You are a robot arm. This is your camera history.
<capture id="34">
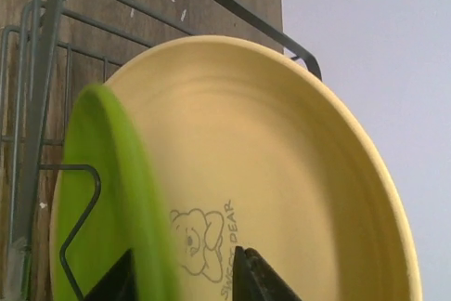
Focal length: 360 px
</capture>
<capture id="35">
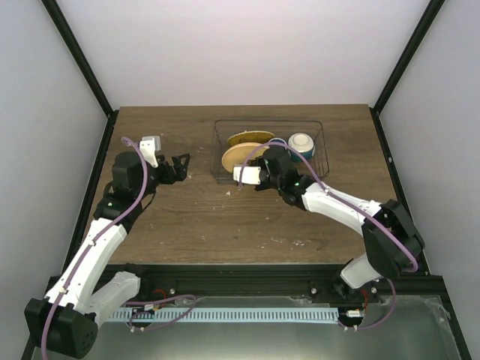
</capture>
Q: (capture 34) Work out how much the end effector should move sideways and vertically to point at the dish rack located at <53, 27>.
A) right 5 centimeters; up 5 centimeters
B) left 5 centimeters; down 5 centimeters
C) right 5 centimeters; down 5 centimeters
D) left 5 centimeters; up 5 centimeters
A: D)
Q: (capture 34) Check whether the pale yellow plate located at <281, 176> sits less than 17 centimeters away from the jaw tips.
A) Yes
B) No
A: A)
